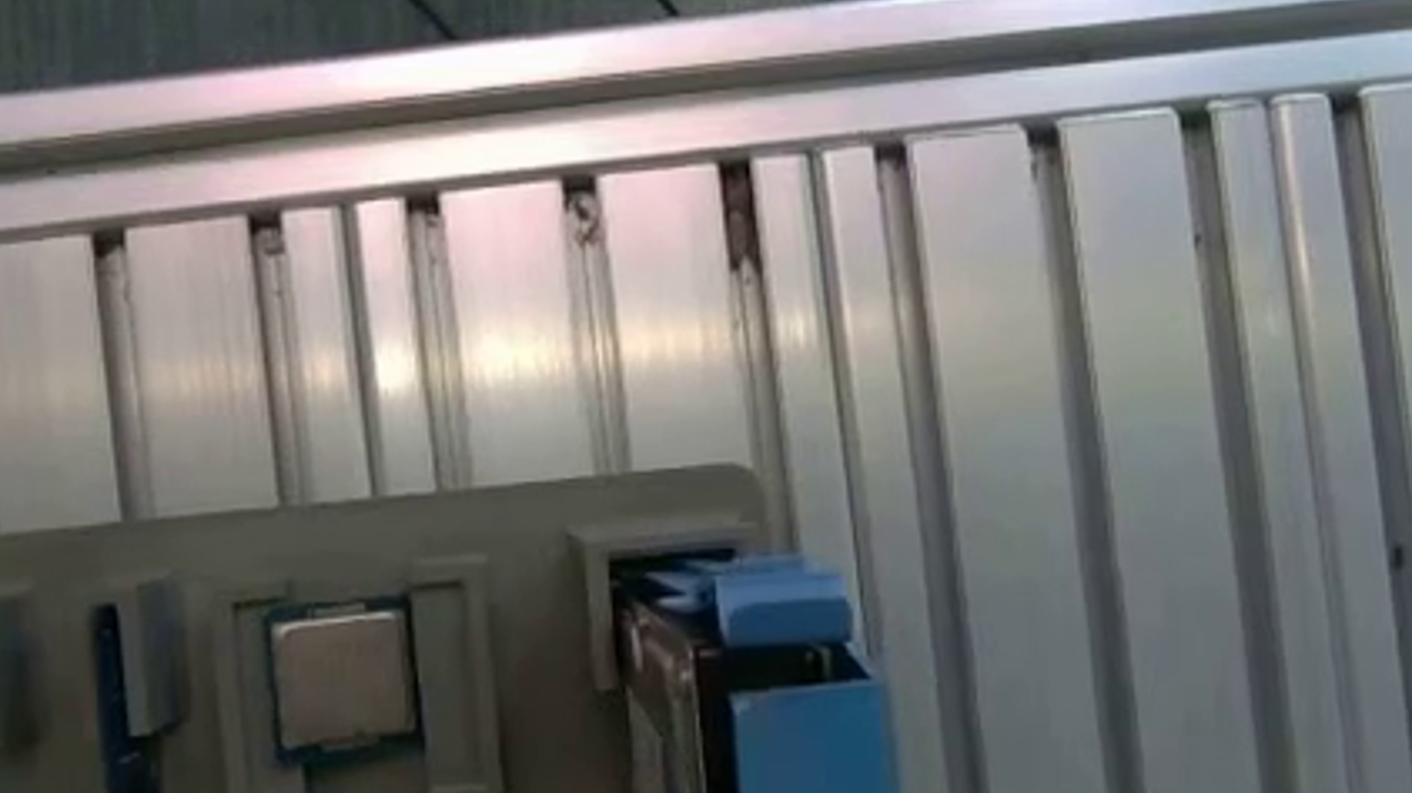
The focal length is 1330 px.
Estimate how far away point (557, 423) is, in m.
0.335
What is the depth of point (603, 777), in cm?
32.2
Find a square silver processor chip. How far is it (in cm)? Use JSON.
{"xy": [346, 667], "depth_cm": 31.4}
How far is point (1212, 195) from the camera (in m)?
0.343
